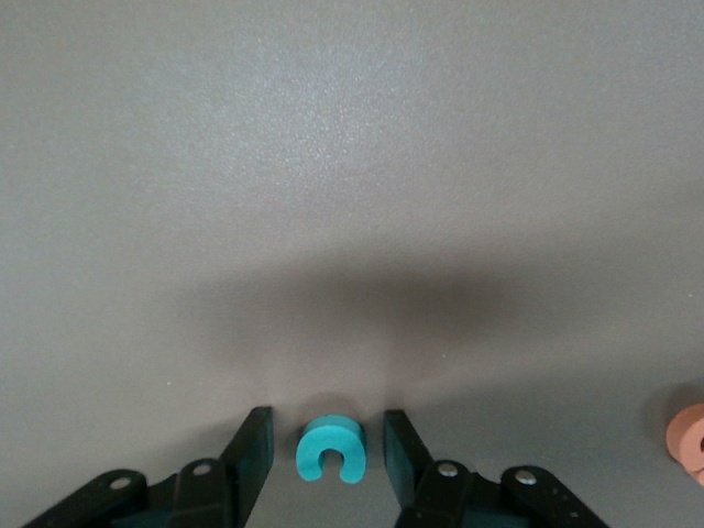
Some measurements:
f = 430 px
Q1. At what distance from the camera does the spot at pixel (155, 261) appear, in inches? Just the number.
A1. 5.8

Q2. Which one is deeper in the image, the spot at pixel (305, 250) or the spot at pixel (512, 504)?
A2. spot at pixel (305, 250)

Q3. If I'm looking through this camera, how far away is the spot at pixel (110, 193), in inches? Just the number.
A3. 5.7

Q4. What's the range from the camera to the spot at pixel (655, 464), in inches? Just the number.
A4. 5.9

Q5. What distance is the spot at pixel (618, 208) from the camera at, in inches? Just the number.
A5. 5.4

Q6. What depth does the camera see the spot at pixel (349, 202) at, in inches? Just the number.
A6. 5.6

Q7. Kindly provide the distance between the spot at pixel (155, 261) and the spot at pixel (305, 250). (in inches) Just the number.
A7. 2.1

